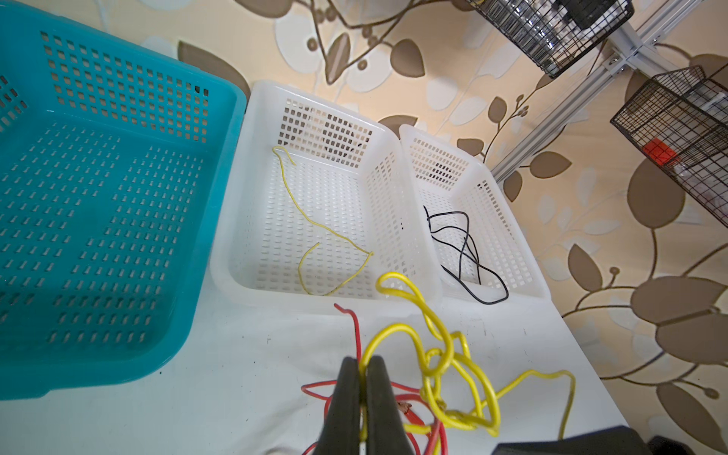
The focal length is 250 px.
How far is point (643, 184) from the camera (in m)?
0.540
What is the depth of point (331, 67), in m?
0.416
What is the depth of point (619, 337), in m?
0.566
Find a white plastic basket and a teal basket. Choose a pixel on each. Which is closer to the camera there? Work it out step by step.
White plastic basket: at (350, 179), depth ≈ 51.4 cm
Teal basket: at (120, 125), depth ≈ 34.9 cm
Comparison: 34.9 < 51.4
Closer to the camera: teal basket
